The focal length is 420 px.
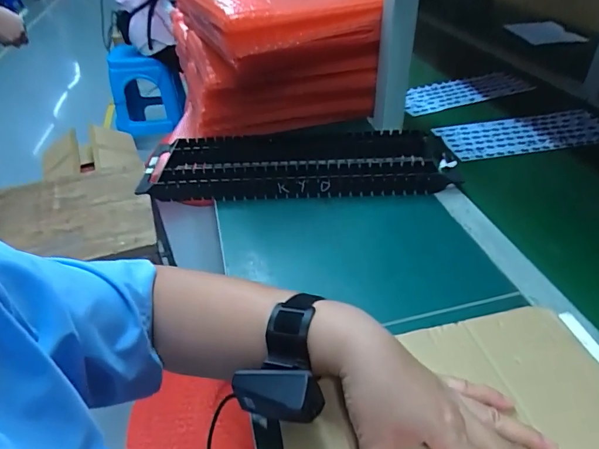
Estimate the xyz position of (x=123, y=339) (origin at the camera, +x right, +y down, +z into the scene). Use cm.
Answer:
(-13.8, 9.1, 33.1)

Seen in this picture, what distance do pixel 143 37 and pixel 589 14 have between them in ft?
6.006

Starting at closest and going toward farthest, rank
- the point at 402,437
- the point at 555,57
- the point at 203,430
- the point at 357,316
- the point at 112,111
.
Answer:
1. the point at 402,437
2. the point at 357,316
3. the point at 203,430
4. the point at 555,57
5. the point at 112,111

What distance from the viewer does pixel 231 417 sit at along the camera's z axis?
2.874 ft

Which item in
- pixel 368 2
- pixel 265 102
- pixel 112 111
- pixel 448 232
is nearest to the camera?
pixel 448 232

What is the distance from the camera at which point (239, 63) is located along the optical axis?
60.5cm

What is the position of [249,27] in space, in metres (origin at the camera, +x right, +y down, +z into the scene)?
(-0.068, -0.268, 0.574)

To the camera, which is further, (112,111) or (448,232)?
(112,111)

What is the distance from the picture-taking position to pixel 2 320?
0.236 m

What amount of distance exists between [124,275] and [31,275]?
82 millimetres

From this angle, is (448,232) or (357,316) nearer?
(357,316)

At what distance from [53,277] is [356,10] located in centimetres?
56.7

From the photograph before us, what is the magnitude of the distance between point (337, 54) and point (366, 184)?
0.744 ft

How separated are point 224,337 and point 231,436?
2.001ft

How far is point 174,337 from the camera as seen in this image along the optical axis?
372 millimetres

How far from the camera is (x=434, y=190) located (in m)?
0.599

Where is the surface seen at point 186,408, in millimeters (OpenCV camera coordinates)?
(-250, 408, 936)

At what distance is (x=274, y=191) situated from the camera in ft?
1.954

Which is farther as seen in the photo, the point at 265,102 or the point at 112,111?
the point at 112,111

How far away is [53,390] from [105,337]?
0.220ft

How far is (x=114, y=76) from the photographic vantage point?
2244 millimetres

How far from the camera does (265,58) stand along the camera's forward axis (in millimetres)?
602

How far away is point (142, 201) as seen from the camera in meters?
1.069
